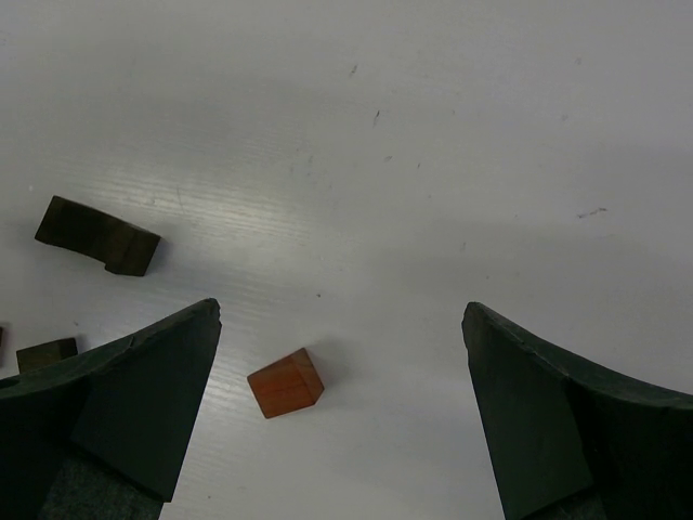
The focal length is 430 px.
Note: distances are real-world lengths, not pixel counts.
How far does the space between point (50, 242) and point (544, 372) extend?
0.283m

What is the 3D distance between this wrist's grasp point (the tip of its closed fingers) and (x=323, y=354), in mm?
127

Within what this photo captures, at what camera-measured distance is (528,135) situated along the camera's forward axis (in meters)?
0.272

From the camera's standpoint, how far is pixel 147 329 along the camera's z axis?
112 millimetres

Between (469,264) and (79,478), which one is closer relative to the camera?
(79,478)

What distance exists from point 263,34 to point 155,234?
0.154 m

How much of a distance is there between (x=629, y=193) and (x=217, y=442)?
11.95 inches

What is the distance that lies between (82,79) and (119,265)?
145 mm

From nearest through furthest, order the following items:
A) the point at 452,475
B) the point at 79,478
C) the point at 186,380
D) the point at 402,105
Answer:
the point at 79,478 → the point at 186,380 → the point at 452,475 → the point at 402,105

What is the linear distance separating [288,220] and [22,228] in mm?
184

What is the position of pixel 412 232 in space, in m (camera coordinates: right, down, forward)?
(0.036, -0.016, 0.271)

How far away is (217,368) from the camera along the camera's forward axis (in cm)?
27.1

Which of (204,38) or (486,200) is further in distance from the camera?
(204,38)

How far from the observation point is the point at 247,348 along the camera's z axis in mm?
271

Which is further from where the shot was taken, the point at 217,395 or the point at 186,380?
the point at 217,395

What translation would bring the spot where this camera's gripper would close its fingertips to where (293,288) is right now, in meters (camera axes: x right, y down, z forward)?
(-0.034, 0.001, 0.123)

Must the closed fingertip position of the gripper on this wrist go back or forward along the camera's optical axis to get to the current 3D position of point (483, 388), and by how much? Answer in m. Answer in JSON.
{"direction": "back", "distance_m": 0.024}

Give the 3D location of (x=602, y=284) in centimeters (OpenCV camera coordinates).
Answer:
(15.3, 1.6, 26.1)

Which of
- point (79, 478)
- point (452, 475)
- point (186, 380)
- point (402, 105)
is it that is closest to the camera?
point (79, 478)

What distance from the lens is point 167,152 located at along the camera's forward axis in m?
0.286

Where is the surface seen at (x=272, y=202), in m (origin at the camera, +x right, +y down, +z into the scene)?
(-0.054, -0.037, 0.278)

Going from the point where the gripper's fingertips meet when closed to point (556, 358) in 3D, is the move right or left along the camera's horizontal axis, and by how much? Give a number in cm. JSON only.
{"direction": "right", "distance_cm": 4.9}

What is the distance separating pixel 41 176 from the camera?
11.40 inches

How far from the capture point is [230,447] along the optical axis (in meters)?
0.266

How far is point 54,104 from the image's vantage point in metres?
0.294

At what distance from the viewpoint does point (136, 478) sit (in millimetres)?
95

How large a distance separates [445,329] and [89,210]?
0.238 metres
